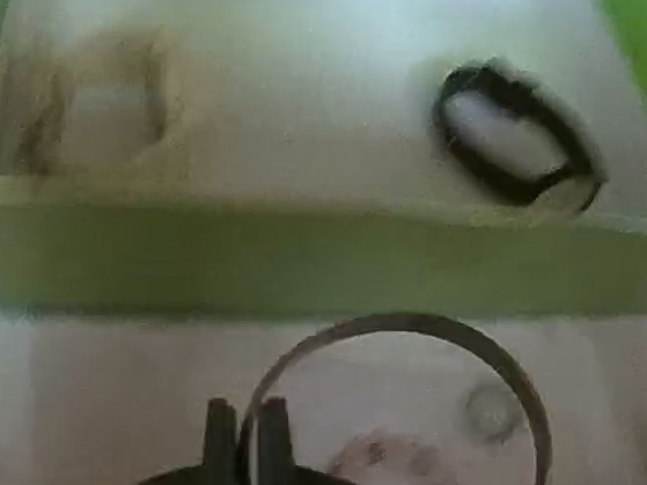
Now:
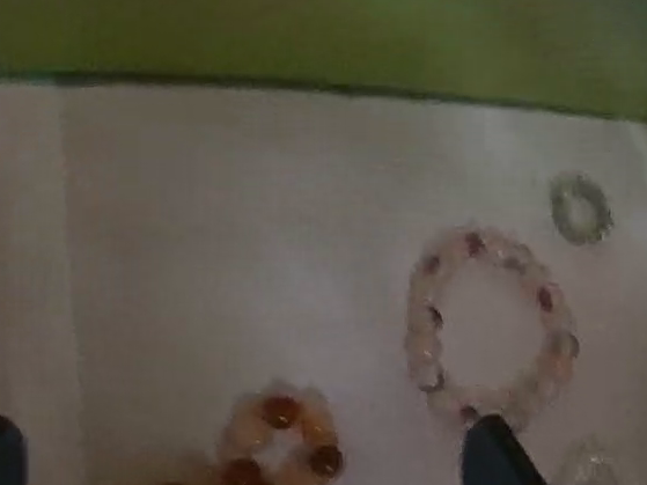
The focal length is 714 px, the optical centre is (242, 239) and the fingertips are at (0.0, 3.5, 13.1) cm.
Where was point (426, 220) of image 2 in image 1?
[336, 430]
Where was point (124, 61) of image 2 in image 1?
[81, 300]
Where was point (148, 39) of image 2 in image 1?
[98, 291]
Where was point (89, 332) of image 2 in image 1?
out of view
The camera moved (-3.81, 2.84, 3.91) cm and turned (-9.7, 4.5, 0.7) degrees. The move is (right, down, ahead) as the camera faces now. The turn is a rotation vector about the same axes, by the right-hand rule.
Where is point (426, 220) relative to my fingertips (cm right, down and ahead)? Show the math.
In image 1: (336, 430)
Lens distortion: small
Without the rotation = (336, 430) rotated by (9.7, -4.5, -0.7) degrees = (279, 303)
Parallax in x = 279 − 426 = -147 px
Pixels from centre = 279 − 242 = 37 px
Depth = (focal length × move right − pixels from centre × move ahead) ÷ parallax = (714 × (-3.81) − 37 × 3.91) ÷ (-147) = (-2720.34 − 144.67) ÷ (-147) = -2865.01 ÷ (-147) = 19.5 cm
Right of the camera ≈ 5.2 cm
Down from the camera ≈ -0.5 cm
From the fingertips = (right, down, depth) − fingertips = (5.2, -0.5, 19.5) − (0.0, 3.5, 13.1) = (5.2, -4.0, 6.4) cm
If I closed now, would that point be between the fingertips? no
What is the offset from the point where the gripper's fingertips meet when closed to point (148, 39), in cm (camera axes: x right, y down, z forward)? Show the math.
In image 1: (98, 291)
Lens distortion: small
Without the rotation = (98, 291) rotated by (9.7, -4.5, -0.7) degrees = (38, 172)
Parallax in y = 172 − 39 = 133 px
Pixels from centre = 172 − 239 = -67 px
Depth = (focal length × move down − pixels from centre × move ahead) ÷ parallax = (714 × 2.84 − (-67) × 3.91) ÷ 133 = (2027.76 − (-261.97)) ÷ 133 = 2289.73 ÷ 133 = 17.2 cm
Right of the camera ≈ -2.3 cm
Down from the camera ≈ -5.0 cm
From the fingertips = (right, down, depth) − fingertips = (-2.3, -5.0, 17.2) − (0.0, 3.5, 13.1) = (-2.3, -8.5, 4.1) cm
If I closed now, would that point be between the fingertips? no
